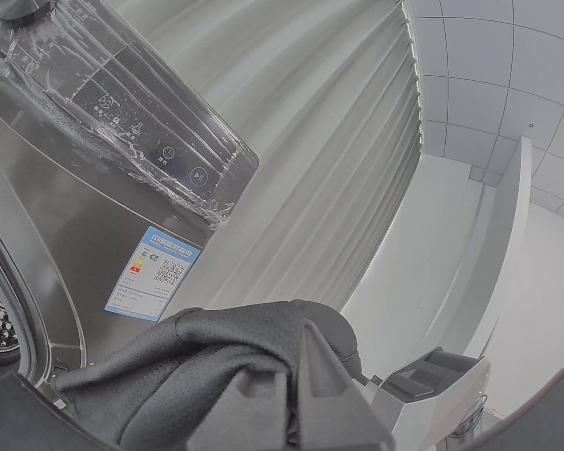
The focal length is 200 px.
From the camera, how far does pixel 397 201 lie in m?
2.150

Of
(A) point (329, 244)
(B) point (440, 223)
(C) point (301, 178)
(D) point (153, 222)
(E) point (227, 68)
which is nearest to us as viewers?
(D) point (153, 222)

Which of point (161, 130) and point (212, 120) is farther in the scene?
point (212, 120)

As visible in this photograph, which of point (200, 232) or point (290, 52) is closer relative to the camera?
point (200, 232)

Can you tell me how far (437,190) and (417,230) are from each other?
2.086ft

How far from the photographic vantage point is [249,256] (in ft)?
3.108

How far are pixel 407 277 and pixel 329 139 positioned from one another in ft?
6.434

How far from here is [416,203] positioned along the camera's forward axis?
2.269 meters

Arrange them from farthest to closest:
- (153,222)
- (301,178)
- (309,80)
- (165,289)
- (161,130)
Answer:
1. (301,178)
2. (309,80)
3. (165,289)
4. (153,222)
5. (161,130)

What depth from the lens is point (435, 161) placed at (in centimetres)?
229.9

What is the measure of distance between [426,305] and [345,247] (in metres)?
1.359

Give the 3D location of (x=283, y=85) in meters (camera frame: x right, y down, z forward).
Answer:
(0.003, -0.553, 0.692)

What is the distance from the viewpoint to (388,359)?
182.8cm

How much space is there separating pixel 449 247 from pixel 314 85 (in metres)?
2.380

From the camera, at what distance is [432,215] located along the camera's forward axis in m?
2.135

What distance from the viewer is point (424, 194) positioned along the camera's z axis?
88.60 inches

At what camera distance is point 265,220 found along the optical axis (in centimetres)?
85.1

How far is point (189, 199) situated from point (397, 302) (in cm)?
247.1

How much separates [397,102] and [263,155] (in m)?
1.388

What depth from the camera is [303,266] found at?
1226mm

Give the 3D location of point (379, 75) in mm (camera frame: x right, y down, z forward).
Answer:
(626, -965, 1010)

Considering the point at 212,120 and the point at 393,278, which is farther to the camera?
the point at 393,278

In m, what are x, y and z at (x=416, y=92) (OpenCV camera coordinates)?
(1.385, -1.365, 1.566)
